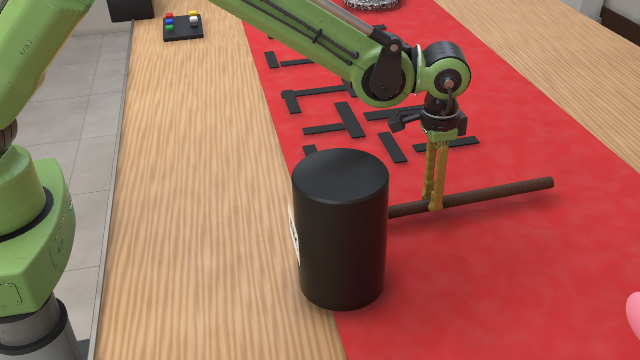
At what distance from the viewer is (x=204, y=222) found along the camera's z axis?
3.778ft

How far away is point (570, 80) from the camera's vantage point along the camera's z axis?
1.61 m

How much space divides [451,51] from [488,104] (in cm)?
60.3

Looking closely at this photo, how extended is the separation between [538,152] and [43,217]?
1.03 m

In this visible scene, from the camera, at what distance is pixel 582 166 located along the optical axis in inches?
49.40

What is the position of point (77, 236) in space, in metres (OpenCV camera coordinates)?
(-0.960, 0.224, 2.359)

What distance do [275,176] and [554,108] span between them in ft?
2.36

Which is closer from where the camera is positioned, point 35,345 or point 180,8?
point 35,345

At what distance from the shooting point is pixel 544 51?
1770 mm

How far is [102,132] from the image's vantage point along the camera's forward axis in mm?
3039

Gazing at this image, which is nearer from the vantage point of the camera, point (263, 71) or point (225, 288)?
point (225, 288)

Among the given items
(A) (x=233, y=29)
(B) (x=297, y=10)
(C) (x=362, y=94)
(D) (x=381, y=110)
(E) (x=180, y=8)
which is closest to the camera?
(B) (x=297, y=10)

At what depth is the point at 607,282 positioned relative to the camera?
97.6cm

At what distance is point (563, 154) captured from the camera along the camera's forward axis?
129.5cm

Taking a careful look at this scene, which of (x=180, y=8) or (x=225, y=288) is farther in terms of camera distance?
(x=180, y=8)

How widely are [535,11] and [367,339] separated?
156.8 centimetres

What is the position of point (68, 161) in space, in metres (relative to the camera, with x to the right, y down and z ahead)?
(-1.191, -0.088, 2.821)

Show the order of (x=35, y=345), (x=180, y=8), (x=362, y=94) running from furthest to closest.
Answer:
(x=180, y=8)
(x=35, y=345)
(x=362, y=94)

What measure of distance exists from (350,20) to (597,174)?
692 mm

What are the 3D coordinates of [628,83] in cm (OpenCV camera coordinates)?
(81.8, -25.6, 158.0)

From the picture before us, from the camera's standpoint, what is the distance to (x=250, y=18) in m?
0.89

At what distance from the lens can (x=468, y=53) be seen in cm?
175.8

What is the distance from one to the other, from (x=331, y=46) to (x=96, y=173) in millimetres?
2107
